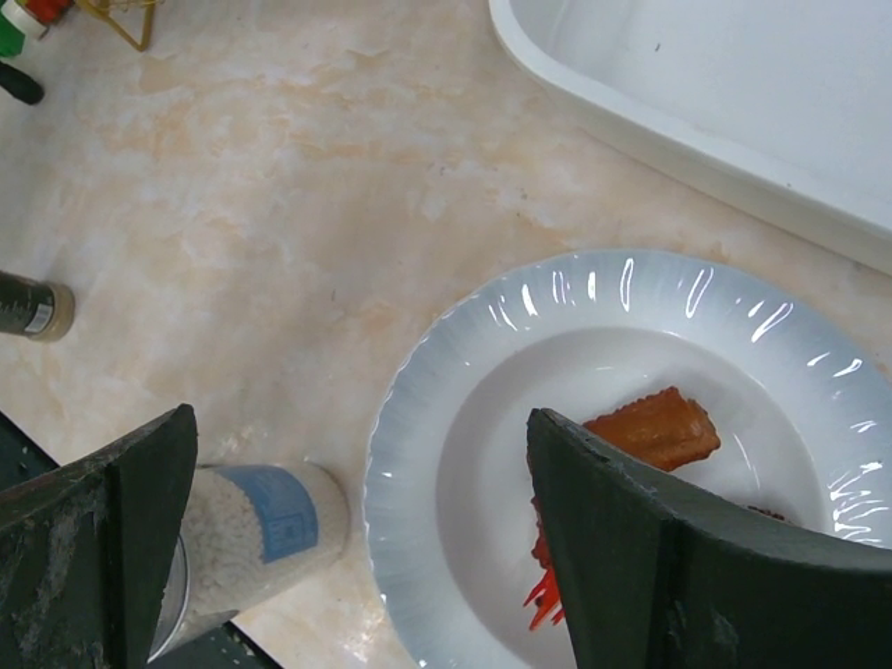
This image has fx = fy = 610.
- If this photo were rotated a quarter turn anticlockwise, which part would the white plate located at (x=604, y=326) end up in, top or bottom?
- Top.
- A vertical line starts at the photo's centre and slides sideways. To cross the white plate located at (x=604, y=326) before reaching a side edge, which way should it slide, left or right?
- Right.
